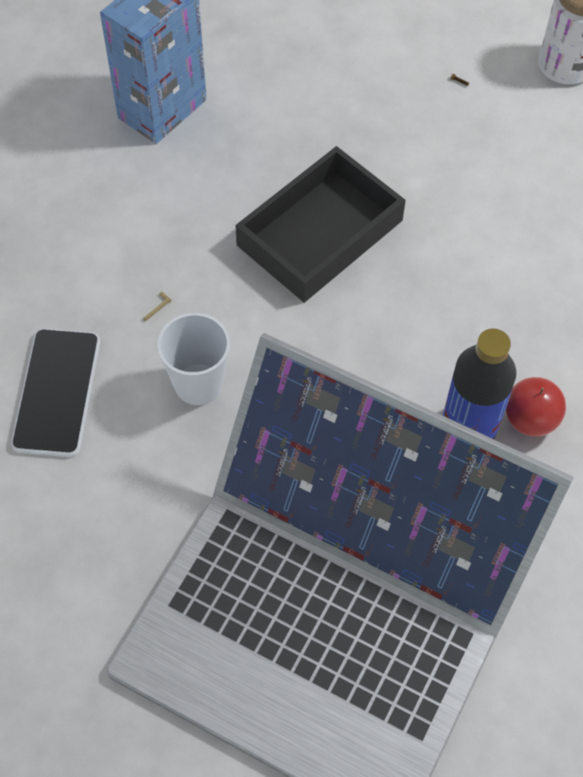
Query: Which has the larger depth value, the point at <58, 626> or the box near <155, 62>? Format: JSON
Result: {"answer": "box near <155, 62>"}
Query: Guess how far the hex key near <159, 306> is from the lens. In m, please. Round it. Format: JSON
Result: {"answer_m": 1.3}
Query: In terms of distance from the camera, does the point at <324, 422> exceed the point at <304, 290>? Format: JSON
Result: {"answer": false}
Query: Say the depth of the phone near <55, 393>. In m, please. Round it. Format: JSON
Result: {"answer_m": 1.3}
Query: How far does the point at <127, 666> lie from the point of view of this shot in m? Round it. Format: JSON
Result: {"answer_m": 1.1}
